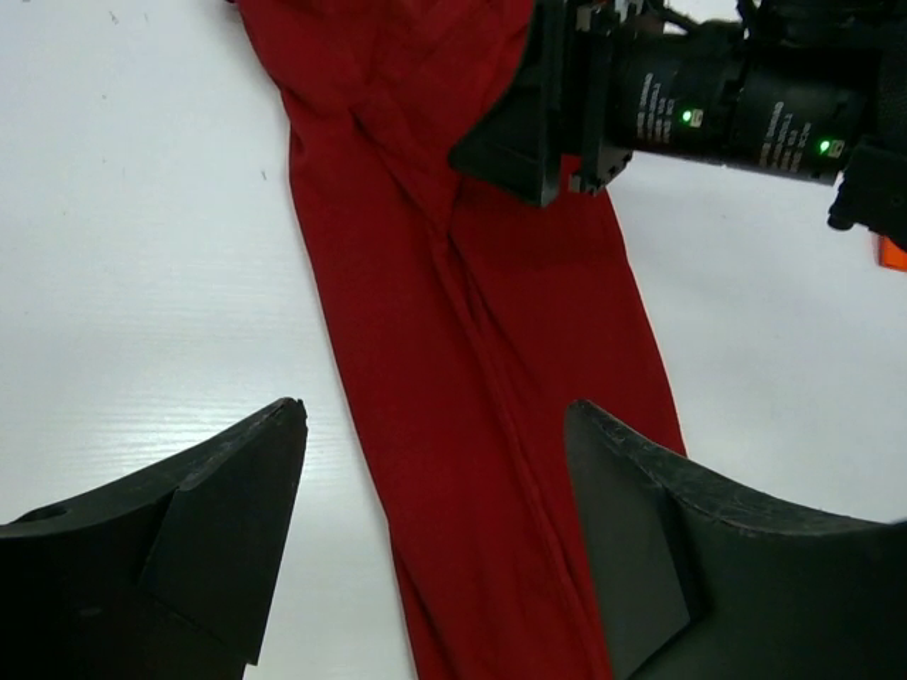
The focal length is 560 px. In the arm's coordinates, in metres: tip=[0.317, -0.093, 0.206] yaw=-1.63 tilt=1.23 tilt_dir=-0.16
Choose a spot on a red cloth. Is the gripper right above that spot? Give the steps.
Red cloth: pixel (479, 310)
Where the gripper would land: (364, 477)
Offset right in the image ≈ 0.071 m
Offset up in the image ≈ 0.109 m
Image right, in the arm's axes = (cos(yaw), sin(yaw)) = (cos(-1.63), sin(-1.63)) = (-0.059, -0.998)
Image up, in the arm's axes = (-sin(yaw), cos(yaw)) = (0.998, -0.059)
Move = offset right * image right + offset up * image up = 0.071 * (-0.059, -0.998) + 0.109 * (0.998, -0.059) = (0.105, -0.077) m
Target = tip + move = (0.317, -0.093) + (0.105, -0.077) = (0.422, -0.170) m
Distance to move = sqrt(0.105^2 + (-0.077)^2) = 0.130 m
Lined up (within 0.02 m)? 0.130 >= 0.02, so no
